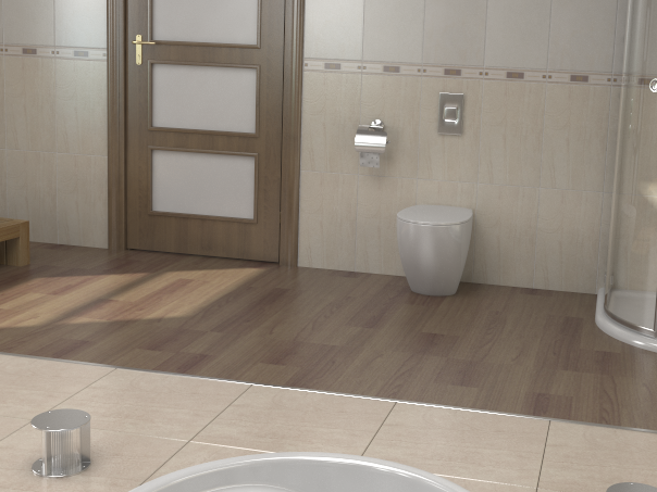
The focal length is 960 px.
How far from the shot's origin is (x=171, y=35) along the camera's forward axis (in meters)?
5.02

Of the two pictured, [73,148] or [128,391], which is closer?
[128,391]

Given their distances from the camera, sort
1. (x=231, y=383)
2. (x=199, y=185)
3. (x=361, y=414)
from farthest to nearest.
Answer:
(x=199, y=185), (x=231, y=383), (x=361, y=414)

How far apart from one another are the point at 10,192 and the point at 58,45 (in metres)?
0.87

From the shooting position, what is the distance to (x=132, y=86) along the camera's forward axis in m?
5.12

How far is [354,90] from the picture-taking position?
4764 millimetres

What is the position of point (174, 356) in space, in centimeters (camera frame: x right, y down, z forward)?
(-55, 40, 359)

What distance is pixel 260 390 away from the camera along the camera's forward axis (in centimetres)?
326

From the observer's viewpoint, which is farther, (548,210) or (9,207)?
(9,207)

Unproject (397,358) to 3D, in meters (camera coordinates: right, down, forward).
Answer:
(0.26, 0.42, 3.60)

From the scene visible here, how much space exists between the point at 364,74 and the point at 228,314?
1.41 m

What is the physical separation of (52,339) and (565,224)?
2368mm

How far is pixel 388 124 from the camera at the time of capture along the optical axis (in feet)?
15.6

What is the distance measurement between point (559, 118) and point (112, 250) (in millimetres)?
2469

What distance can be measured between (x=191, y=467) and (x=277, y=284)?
2074 mm

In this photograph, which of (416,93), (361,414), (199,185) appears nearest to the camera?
(361,414)

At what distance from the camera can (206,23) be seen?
4957 millimetres

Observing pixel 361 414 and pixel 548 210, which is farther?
pixel 548 210

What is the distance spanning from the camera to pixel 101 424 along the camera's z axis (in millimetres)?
2970

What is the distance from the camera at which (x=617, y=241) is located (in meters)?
3.95

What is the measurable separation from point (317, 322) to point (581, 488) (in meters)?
1.68

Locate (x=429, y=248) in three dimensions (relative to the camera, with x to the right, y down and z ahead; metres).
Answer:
(0.45, 0.01, 4.30)

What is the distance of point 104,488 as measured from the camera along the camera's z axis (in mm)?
2559
